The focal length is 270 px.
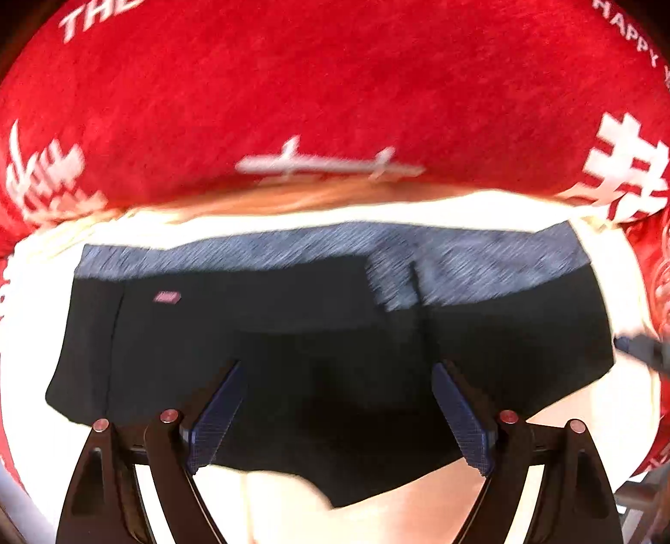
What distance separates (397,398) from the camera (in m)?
0.154

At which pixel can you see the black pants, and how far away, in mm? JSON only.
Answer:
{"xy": [293, 339], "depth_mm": 170}

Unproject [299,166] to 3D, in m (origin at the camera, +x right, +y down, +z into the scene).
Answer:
(-0.028, -0.083, 0.193)

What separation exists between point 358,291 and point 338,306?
0.058 feet

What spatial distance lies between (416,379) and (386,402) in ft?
0.082

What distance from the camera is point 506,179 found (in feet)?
0.688

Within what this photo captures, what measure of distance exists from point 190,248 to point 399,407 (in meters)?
0.208

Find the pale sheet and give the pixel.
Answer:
(595,408)

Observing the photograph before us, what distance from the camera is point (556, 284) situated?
0.197 m

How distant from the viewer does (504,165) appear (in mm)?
192

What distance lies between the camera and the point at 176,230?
218 millimetres

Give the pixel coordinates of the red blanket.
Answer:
(336, 90)

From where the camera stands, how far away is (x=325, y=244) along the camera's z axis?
0.197 m

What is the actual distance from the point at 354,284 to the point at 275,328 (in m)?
0.063

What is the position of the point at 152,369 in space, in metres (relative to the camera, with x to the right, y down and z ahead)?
(-0.138, 0.071, 0.152)

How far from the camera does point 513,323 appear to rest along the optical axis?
0.584ft

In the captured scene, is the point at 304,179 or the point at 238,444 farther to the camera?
the point at 304,179

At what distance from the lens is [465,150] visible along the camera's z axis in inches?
7.07
